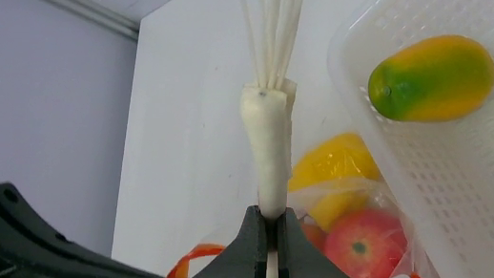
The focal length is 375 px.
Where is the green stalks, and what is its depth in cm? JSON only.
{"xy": [270, 150], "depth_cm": 10.9}
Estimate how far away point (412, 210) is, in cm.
24.5
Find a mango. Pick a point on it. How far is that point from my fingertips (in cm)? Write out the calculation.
Where the fingertips would meet: pixel (272, 217), depth ≈ 14.9 cm
Mango: pixel (433, 78), depth ≈ 26.0 cm
Forward = object depth − fingertip depth = 26.0 − 14.9 = 11.1 cm
Right of the fingertips ≈ 11.1 cm
Down from the fingertips ≈ -8.2 cm
Total distance = √(forward² + right² + down²) = √(11.1² + 11.1² + (-8.2)²) = 17.7 cm
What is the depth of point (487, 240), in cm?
26.6
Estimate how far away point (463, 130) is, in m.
0.326
